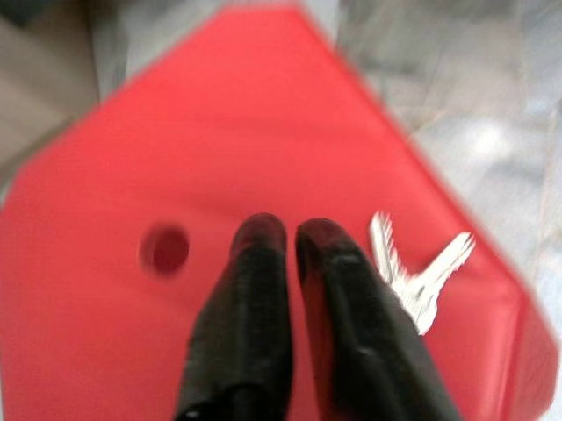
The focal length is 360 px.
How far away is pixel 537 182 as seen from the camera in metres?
0.508

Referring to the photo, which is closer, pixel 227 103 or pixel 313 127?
pixel 313 127

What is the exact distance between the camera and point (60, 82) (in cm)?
83.6

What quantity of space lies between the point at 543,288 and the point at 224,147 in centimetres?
48.8

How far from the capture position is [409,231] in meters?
0.141

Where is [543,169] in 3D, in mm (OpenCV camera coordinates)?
(382, -56, 510)

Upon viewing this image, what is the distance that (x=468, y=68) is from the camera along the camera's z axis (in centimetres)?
59.3

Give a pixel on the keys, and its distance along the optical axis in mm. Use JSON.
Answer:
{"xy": [420, 279], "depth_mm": 135}

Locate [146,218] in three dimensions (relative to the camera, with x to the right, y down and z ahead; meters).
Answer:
(-0.076, 0.006, 0.200)

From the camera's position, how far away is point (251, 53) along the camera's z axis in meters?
0.210

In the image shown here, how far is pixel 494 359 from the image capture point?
0.393ft

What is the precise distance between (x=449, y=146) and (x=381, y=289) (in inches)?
22.70

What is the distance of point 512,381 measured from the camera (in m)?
0.121

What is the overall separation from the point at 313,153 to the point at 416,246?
0.214 ft

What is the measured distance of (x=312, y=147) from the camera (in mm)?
173

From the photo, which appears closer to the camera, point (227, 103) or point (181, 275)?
point (181, 275)

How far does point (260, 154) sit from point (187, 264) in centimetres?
6.8

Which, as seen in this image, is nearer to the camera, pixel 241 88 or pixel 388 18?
pixel 241 88
